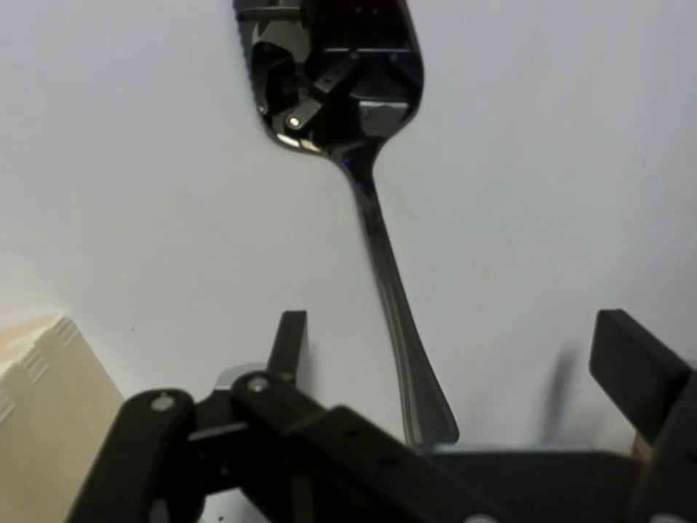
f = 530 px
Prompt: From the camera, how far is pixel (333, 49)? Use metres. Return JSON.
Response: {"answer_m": 0.144}

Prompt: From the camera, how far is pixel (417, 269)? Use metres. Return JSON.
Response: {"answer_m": 0.171}

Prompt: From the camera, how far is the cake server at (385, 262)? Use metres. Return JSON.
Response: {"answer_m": 0.170}

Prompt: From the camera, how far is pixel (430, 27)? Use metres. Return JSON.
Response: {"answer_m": 0.142}

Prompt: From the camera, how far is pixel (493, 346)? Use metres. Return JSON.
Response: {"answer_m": 0.183}

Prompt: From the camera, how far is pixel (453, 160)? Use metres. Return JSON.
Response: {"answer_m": 0.157}

